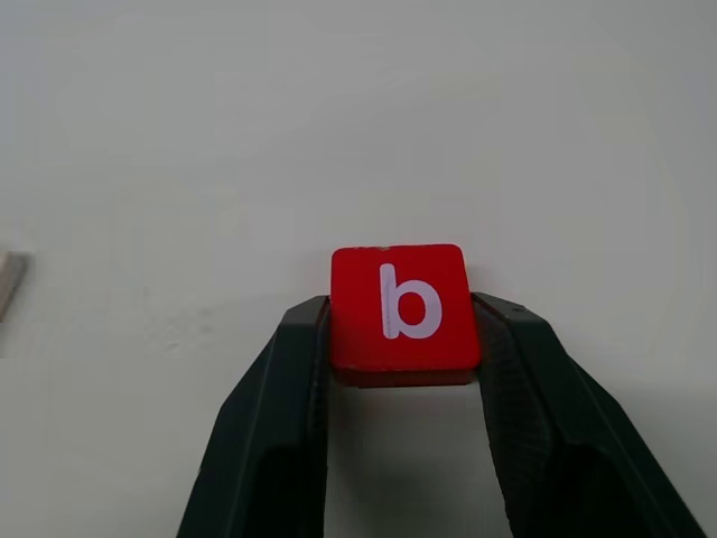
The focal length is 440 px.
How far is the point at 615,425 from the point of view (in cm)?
6.2

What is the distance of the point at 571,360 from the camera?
0.069m

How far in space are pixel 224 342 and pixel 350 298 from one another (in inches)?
1.58

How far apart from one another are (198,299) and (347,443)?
2.24 inches

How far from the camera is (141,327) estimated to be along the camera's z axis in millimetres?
119

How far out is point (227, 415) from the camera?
0.065 metres

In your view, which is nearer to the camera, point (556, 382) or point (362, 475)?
point (556, 382)

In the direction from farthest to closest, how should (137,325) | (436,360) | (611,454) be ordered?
(137,325)
(436,360)
(611,454)

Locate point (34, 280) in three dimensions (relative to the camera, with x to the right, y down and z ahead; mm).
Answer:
(-94, 3, 129)

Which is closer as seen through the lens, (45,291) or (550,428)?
(550,428)

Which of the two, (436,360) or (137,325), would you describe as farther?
(137,325)

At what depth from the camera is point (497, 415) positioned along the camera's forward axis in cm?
8.0

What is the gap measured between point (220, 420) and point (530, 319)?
0.178 ft

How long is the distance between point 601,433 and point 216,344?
0.291 feet

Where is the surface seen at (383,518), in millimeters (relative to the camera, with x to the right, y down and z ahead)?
(7, 51, 90)

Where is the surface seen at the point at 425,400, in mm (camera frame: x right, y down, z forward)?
(18, 31, 105)

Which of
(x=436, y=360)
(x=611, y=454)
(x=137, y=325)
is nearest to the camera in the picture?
(x=611, y=454)

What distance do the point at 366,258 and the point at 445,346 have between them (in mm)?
27

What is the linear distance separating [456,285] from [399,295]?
0.042ft

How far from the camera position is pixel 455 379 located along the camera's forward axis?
0.092 metres

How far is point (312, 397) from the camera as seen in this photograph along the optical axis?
0.064 meters

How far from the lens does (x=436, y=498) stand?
3.63 inches

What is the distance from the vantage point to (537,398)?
0.212ft
